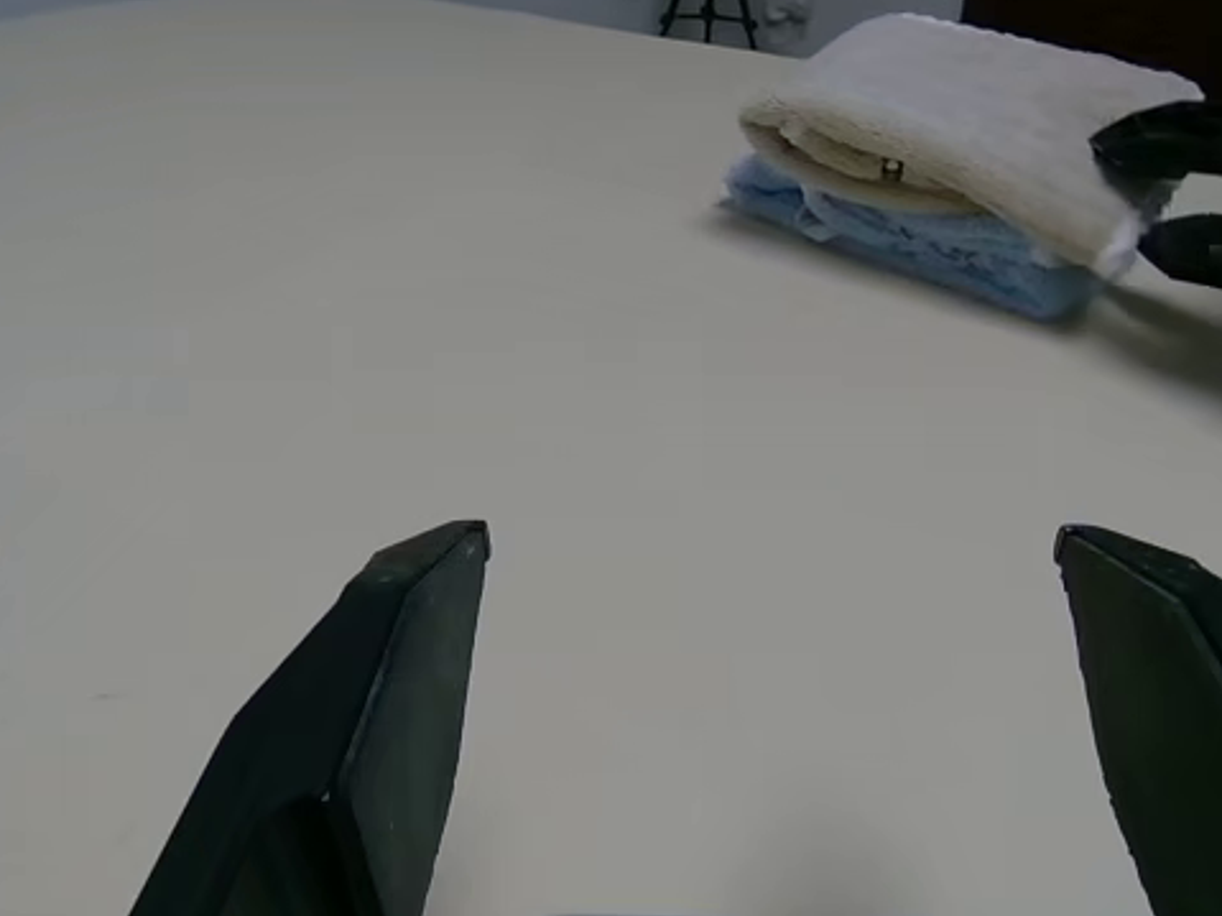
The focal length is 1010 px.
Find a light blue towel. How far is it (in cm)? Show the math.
Position in the image: (934, 258)
Opposite edges: (732, 171), (1090, 297)
Span in the image = √((1090 - 732)² + (297 - 171)²) = 380 px
True span ≈ 17.5 cm
Distance = focal length · true span / span in the image = 1010 · 17.5 / 380 = 46.5 cm
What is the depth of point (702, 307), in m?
0.41
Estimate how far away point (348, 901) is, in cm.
7.9
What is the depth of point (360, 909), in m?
0.08
